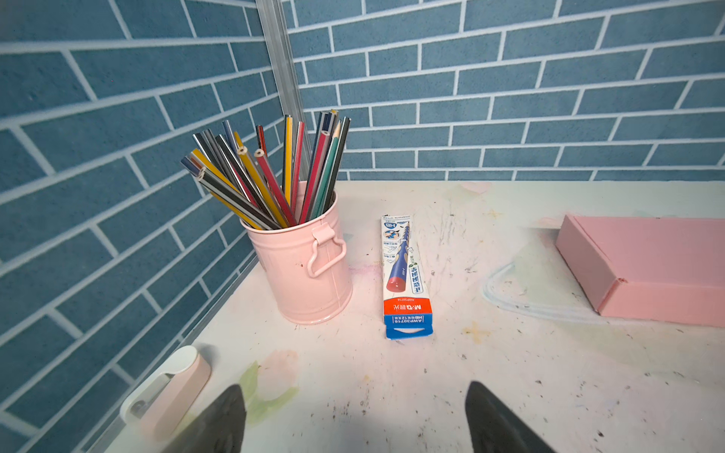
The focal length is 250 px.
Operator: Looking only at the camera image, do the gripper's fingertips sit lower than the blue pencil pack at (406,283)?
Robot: yes
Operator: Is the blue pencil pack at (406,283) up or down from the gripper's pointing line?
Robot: down
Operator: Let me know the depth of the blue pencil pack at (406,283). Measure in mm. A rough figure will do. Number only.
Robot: 285
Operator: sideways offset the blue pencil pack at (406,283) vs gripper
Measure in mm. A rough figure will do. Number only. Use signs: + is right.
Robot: 63
